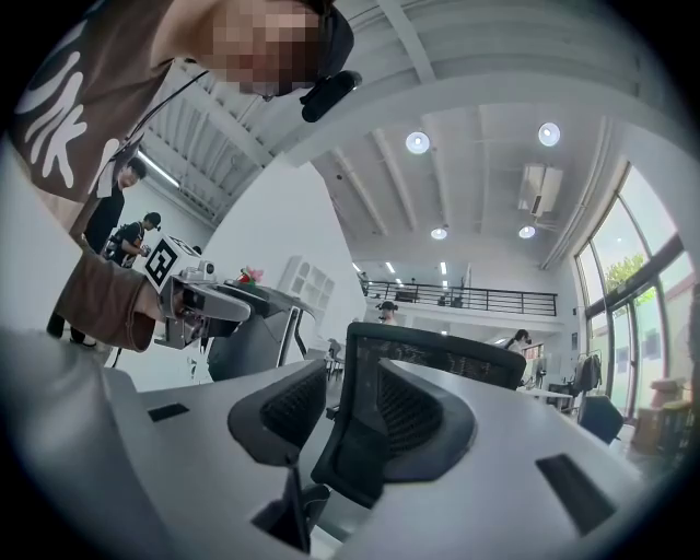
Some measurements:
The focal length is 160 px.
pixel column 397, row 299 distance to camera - 6.80 metres.
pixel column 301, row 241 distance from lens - 2.55 metres.
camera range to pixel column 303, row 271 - 2.63 metres.
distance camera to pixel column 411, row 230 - 7.32 metres.
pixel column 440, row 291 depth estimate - 5.94 metres.
